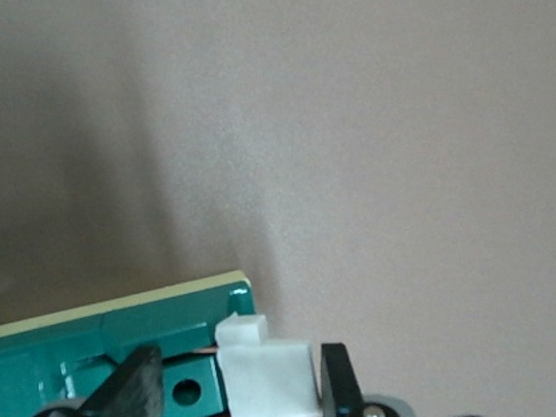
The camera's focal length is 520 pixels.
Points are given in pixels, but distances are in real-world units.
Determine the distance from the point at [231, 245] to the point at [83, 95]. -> 8.0 cm
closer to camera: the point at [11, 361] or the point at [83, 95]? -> the point at [11, 361]
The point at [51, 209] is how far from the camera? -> 19.0 cm
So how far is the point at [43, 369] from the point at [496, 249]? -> 19.4 cm
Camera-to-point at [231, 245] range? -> 20.8 cm
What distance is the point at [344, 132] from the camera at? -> 21.5 cm
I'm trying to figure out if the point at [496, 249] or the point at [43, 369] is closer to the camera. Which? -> the point at [43, 369]
